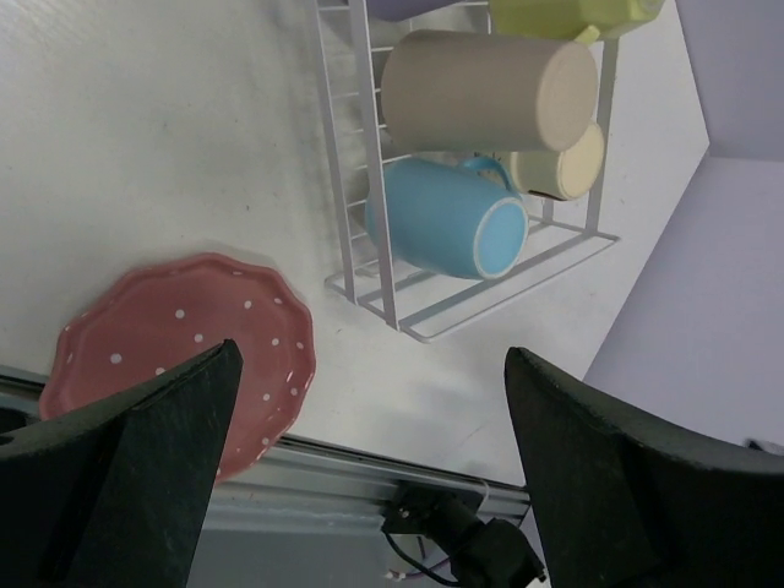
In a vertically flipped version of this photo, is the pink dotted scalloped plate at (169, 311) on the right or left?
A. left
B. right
A. left
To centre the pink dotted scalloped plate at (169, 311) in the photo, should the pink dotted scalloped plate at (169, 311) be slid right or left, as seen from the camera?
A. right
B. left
A. right
